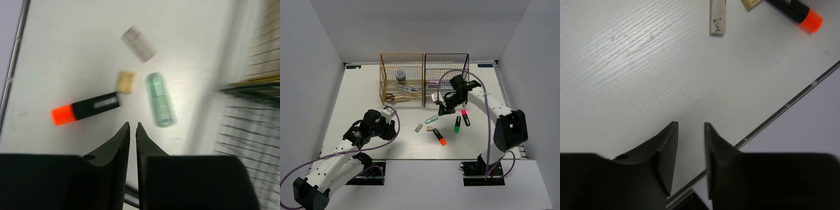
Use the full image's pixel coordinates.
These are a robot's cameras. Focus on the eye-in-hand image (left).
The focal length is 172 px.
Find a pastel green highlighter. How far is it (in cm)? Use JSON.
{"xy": [160, 100], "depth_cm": 27.9}
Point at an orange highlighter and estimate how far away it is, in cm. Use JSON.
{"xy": [85, 107], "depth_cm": 26.2}
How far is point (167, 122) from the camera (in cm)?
27.7
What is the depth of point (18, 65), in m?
0.272
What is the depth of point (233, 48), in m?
0.280
